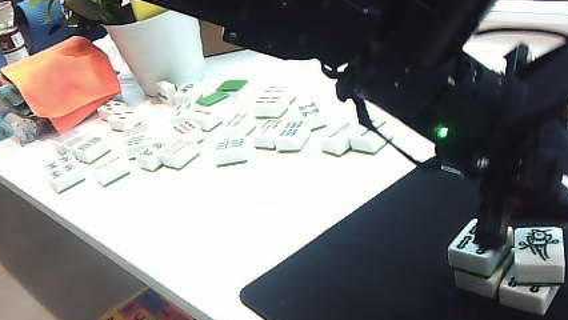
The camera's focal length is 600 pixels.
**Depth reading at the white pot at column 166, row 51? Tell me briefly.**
Measured from the camera, the white pot at column 166, row 51 is 39.0 inches away.

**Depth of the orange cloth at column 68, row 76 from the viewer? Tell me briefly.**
The distance between the lens and the orange cloth at column 68, row 76 is 40.0 inches.

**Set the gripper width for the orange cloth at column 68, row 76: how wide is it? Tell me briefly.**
Width-wise, the orange cloth at column 68, row 76 comes in at 6.3 inches.

